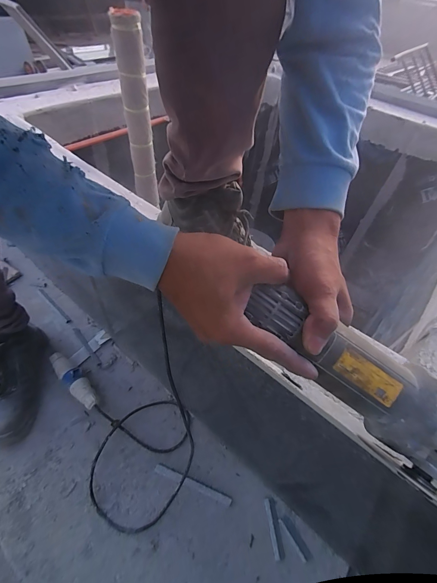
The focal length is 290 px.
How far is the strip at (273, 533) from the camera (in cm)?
60.4
